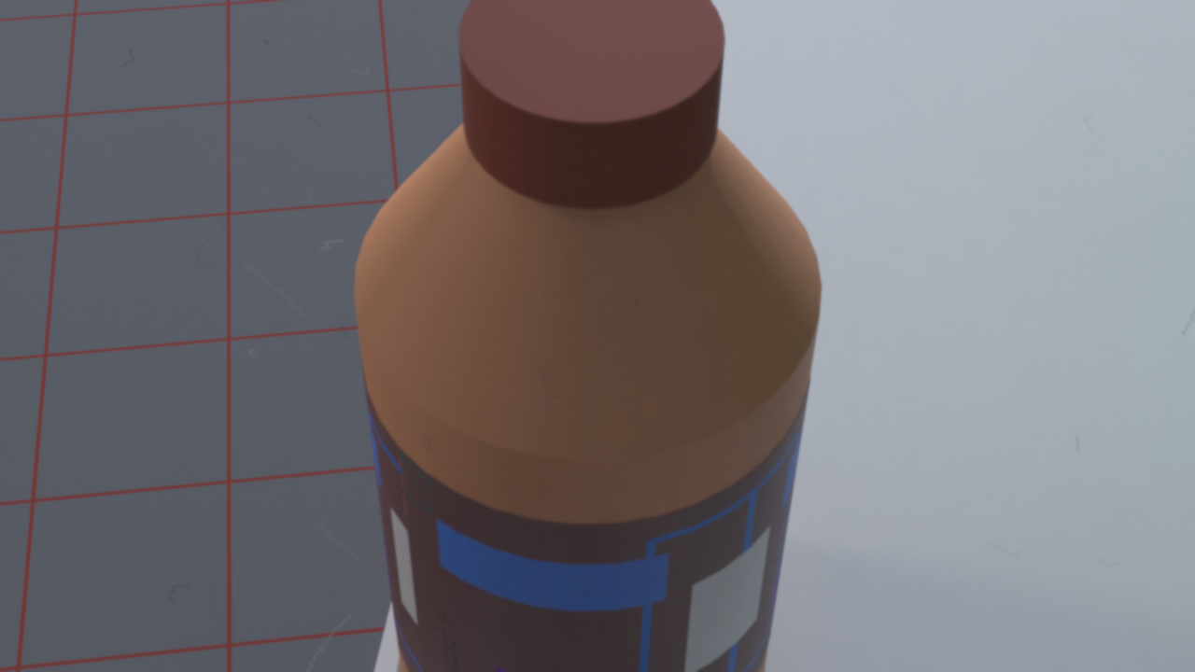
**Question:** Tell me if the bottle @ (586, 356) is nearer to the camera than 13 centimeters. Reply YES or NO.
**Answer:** NO.

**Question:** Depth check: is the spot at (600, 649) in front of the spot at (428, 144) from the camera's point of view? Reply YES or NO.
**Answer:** YES.

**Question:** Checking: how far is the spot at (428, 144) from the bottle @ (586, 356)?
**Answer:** Approximately 18.2 centimeters.

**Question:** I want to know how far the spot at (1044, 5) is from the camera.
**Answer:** Approximately 41.8 centimeters.

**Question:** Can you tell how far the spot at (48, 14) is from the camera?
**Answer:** Approximately 41.3 centimeters.

